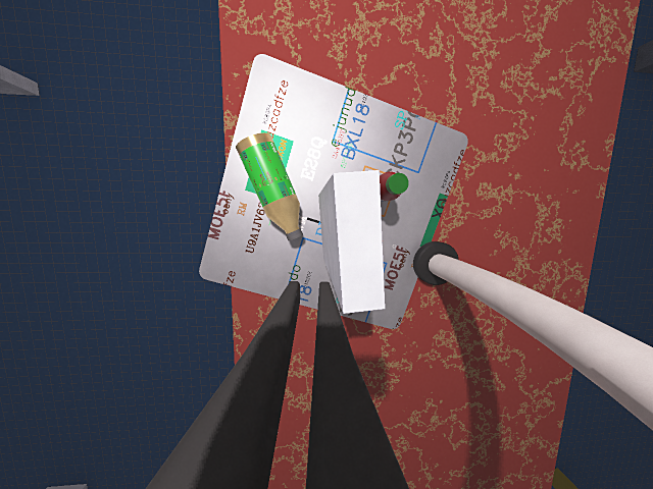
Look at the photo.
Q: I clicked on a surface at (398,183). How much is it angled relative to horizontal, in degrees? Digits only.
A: 0
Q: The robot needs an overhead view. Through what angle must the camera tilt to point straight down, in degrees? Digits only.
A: 9
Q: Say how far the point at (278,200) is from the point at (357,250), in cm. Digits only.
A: 22.1
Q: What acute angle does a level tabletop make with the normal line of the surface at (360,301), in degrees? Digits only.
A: 90
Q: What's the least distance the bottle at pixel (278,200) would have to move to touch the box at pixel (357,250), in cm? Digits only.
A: 3.5
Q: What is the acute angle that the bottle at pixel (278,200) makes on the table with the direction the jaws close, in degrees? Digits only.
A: 66
